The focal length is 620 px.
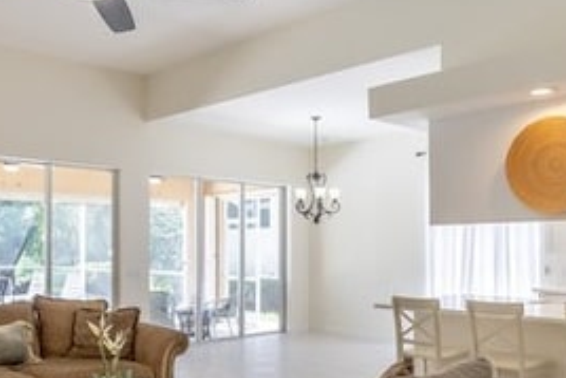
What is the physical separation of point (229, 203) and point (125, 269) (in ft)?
7.55

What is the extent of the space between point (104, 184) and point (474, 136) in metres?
4.49

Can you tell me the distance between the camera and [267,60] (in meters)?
6.37

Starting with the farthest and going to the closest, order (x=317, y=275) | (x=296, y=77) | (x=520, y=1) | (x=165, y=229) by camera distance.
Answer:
1. (x=317, y=275)
2. (x=165, y=229)
3. (x=296, y=77)
4. (x=520, y=1)

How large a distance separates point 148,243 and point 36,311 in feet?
9.42

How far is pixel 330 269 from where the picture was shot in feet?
32.5

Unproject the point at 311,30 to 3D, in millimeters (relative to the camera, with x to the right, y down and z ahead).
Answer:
(252, -1439, 5988)

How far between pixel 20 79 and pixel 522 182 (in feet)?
16.9

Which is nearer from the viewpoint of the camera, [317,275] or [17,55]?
[17,55]

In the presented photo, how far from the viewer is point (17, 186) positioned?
22.7ft

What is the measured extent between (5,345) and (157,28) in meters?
3.34

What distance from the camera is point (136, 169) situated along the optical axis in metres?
7.71

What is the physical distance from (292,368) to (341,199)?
11.6ft

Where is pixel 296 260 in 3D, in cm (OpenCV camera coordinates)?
(21, 118, 996)

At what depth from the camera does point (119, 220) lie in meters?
7.53

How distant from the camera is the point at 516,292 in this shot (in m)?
7.75

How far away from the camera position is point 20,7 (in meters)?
5.59

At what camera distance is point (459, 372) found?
8.81ft

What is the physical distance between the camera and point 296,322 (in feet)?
32.3

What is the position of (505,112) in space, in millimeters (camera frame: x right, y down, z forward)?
(1676, -551, 4880)

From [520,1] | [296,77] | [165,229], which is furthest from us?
[165,229]

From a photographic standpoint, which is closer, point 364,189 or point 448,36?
point 448,36

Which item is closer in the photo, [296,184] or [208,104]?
[208,104]
